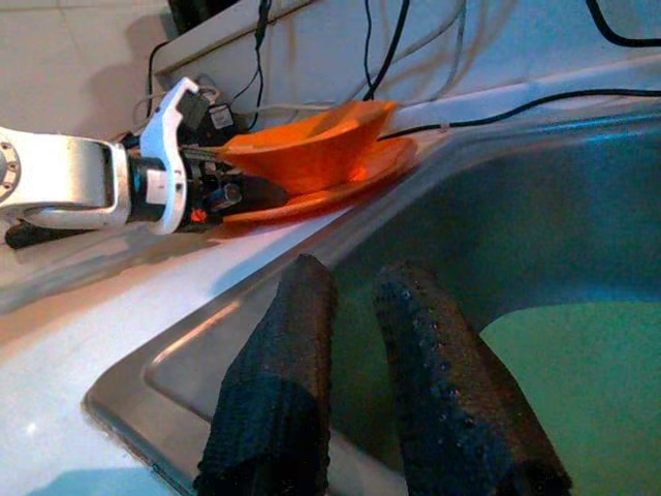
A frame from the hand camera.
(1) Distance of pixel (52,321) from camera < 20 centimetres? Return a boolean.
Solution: False
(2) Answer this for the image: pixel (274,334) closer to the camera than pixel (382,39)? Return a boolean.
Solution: True
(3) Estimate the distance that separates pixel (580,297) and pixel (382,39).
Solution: Roughly 35.1 centimetres.
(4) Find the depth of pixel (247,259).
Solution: Roughly 25.8 centimetres.
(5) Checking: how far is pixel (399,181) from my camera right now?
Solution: Roughly 31.0 centimetres.
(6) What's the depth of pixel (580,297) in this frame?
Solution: Roughly 32.8 centimetres.
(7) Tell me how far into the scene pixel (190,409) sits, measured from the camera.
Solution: Roughly 12.9 centimetres.
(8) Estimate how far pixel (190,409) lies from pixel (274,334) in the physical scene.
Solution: Roughly 7.7 centimetres.
